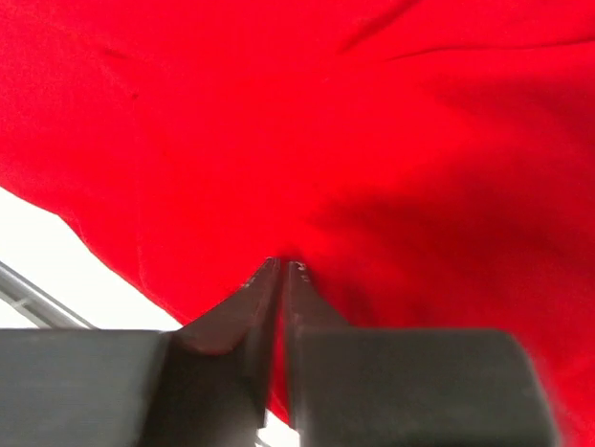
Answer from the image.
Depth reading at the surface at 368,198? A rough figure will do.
In this image, the depth of the surface at 368,198 is roughly 5 inches.
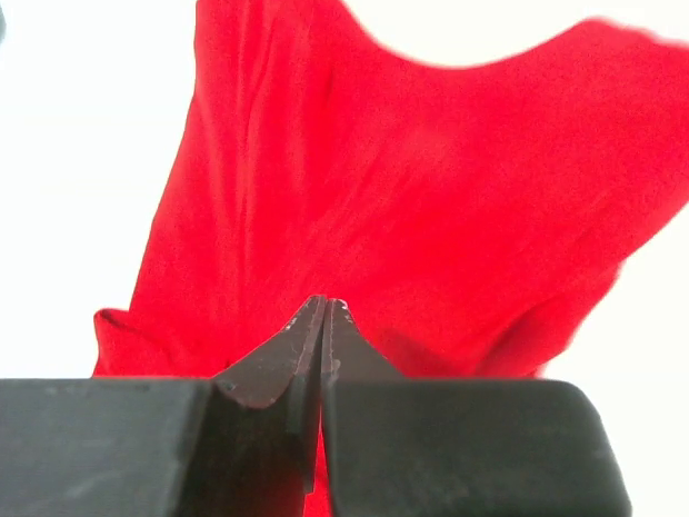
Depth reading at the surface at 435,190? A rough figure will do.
In this image, the depth of the surface at 435,190 is roughly 9 inches.
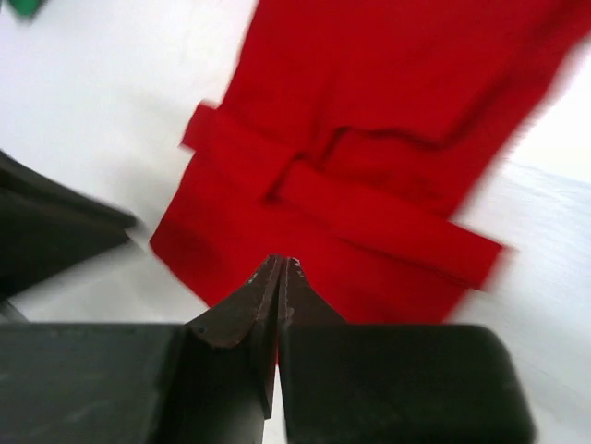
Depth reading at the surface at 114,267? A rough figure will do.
In this image, the depth of the surface at 114,267 is roughly 15 inches.
